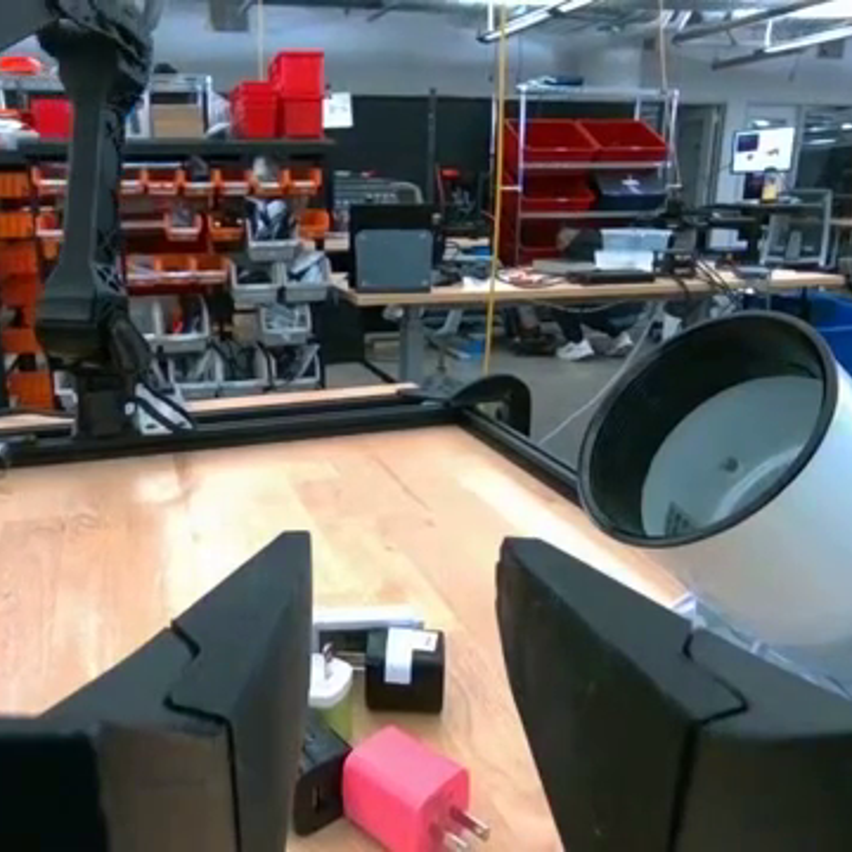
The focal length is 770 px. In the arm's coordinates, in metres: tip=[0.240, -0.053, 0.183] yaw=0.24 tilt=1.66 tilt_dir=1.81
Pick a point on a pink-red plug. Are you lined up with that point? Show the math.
Pink-red plug: at (405, 791)
Spot straight below the gripper: below the image
Error right in the image ≈ 0.015 m
Error up in the image ≈ 0.135 m
Image right, in the arm's axes = (cos(yaw), sin(yaw)) = (cos(0.24), sin(0.24)) = (0.971, 0.238)
Image up, in the arm's axes = (-sin(yaw), cos(yaw)) = (-0.238, 0.971)
Move = error right · image right + error up · image up = 0.015 · (0.971, 0.238) + 0.135 · (-0.238, 0.971) = (-0.018, 0.135) m
Target = tip + move = (0.240, -0.053) + (-0.018, 0.135) = (0.222, 0.082) m
Length of the move = √((-0.018)² + 0.135²) = 0.136 m
Lined up (within 0.02 m)? 0.136 ≥ 0.02, so no
